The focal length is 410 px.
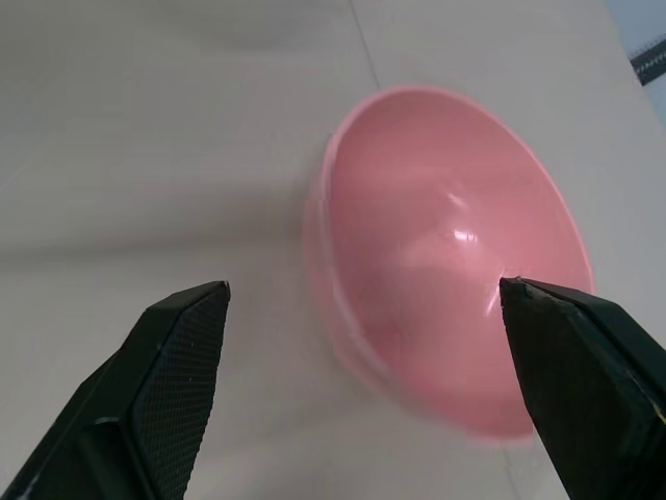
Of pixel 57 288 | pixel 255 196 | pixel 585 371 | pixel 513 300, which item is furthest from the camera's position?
pixel 255 196

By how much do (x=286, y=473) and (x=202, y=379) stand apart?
0.317 ft

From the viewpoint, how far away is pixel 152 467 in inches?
2.43

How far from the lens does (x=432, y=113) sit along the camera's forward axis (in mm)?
225

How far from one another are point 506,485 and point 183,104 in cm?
23.5

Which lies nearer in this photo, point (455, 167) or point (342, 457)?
point (342, 457)

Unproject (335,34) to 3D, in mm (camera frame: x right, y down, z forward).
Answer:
(6, -129, 249)

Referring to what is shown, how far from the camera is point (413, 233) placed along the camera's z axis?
0.217 metres

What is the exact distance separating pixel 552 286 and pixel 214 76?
0.577 ft

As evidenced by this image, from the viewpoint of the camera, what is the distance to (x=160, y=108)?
18.0 centimetres

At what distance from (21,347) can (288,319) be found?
9.3cm

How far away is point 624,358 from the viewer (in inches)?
2.48

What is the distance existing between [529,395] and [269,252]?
0.120m

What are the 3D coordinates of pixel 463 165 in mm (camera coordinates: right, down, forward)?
(77, -46, 230)

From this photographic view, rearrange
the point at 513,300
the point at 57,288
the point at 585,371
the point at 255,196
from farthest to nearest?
the point at 255,196 → the point at 57,288 → the point at 513,300 → the point at 585,371

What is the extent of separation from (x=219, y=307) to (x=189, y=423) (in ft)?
0.086

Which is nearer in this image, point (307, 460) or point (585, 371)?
point (585, 371)

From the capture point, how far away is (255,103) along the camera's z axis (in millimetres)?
204

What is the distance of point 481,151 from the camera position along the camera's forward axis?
23.3 cm

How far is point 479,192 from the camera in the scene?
0.233 m

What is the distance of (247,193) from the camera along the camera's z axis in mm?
187

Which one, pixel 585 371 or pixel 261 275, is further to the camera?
pixel 261 275

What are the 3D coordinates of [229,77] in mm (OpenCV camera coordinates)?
(-47, -84, 202)
